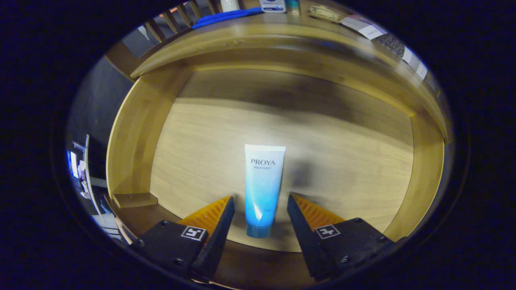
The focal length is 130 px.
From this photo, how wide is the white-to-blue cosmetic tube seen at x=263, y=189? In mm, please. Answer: ~40 mm
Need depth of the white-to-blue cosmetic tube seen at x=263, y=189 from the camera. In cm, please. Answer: ~13.9 cm
